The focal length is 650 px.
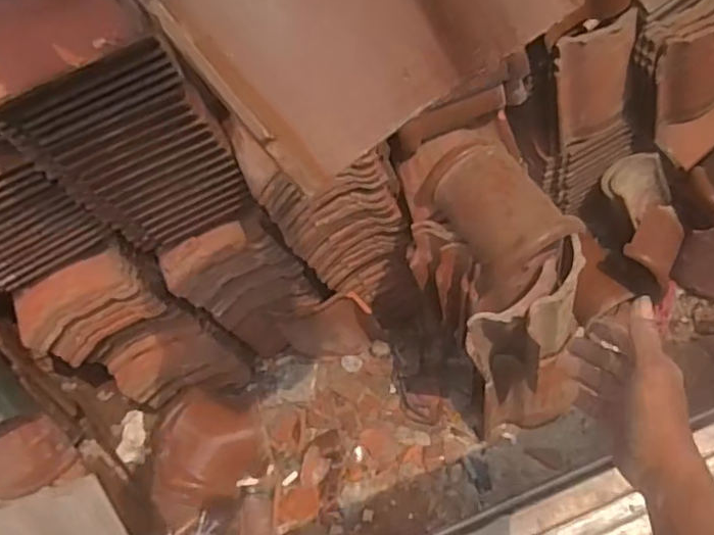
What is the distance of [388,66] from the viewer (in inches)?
22.60

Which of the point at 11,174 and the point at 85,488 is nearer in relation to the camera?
the point at 11,174

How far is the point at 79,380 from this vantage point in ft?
6.514

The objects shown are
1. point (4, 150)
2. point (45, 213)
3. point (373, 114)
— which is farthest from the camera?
point (45, 213)

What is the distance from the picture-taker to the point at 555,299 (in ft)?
4.672

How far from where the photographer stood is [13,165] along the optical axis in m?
1.342

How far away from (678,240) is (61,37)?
1637mm

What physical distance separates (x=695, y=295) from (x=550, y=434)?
0.642m

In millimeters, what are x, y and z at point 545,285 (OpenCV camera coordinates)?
(441, 42, 1448)

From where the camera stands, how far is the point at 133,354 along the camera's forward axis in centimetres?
186.2

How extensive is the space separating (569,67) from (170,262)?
1.104 m

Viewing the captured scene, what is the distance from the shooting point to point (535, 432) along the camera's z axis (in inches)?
72.96

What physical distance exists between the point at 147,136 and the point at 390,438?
3.678 feet

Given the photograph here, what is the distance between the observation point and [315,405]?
2048 mm

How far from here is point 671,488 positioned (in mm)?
418

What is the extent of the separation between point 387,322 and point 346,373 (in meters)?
0.238

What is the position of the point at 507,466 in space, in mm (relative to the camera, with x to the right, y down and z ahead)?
(458, 599, 1895)

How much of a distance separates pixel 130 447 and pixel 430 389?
0.912 meters

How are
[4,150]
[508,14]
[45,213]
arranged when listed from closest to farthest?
[508,14]
[4,150]
[45,213]

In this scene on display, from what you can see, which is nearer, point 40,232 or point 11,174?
point 11,174

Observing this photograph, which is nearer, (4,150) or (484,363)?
(4,150)

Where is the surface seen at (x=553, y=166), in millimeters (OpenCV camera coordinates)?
(580, -295, 1838)

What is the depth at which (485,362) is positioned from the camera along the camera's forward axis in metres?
1.594
